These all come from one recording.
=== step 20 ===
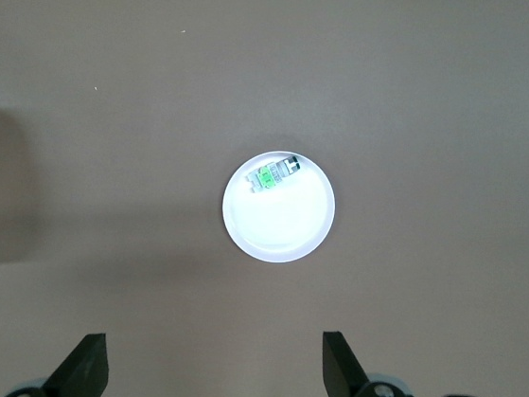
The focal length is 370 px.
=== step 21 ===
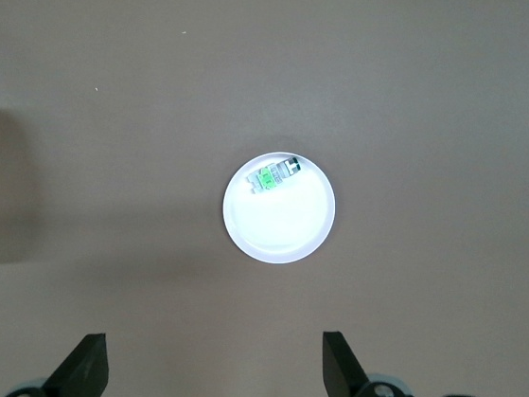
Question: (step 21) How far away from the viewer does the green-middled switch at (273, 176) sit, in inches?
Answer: Roughly 23 in

